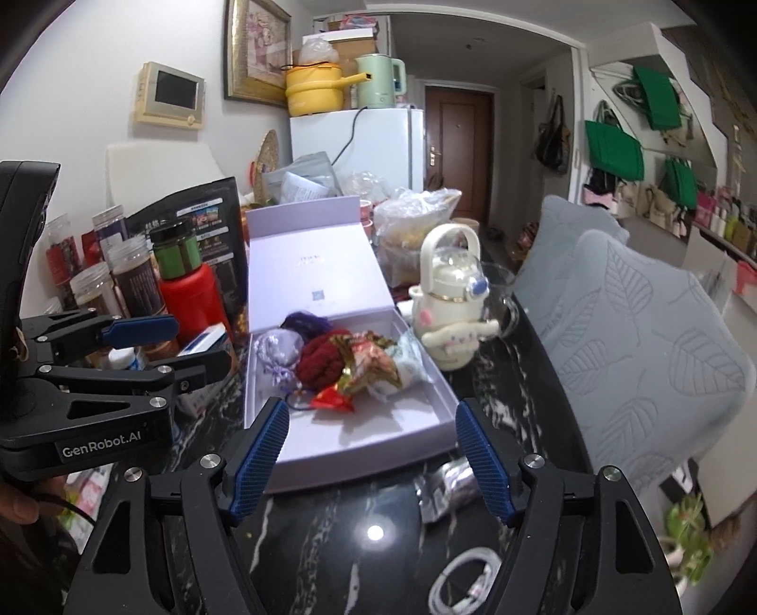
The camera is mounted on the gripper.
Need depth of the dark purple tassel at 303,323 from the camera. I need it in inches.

I'd estimate 15.7 inches.

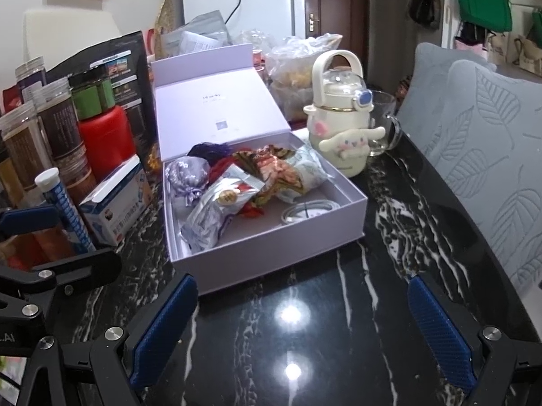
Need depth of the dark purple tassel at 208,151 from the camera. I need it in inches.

I'd estimate 15.9 inches.

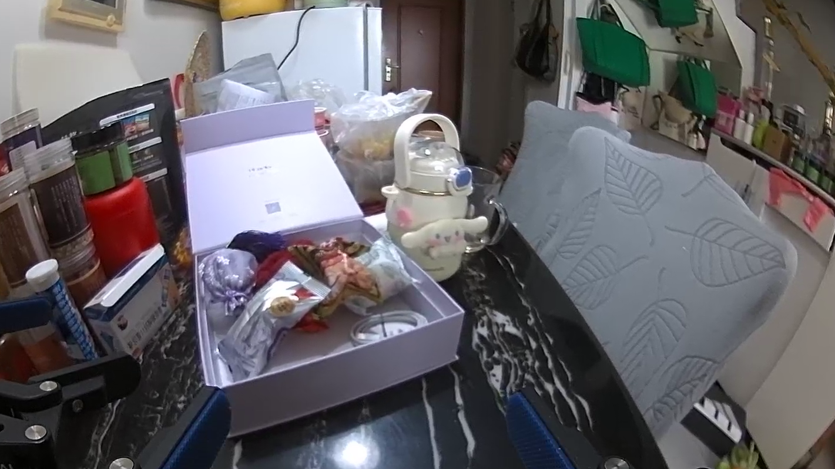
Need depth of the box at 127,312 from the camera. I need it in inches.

I'd estimate 12.3 inches.

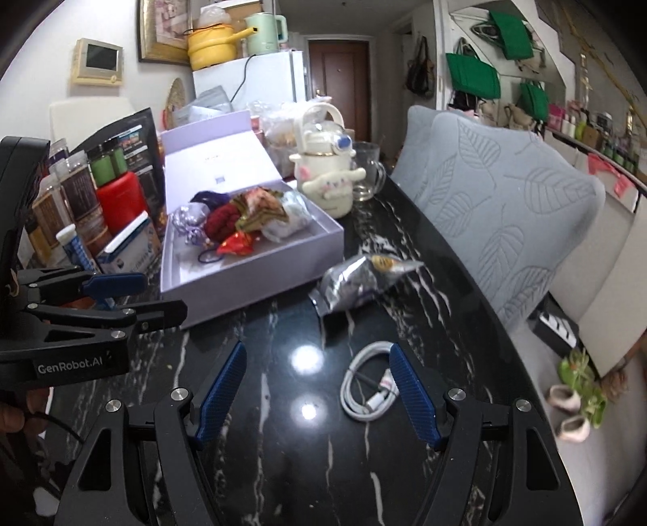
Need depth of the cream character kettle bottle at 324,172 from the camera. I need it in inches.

I'd estimate 13.8 inches.

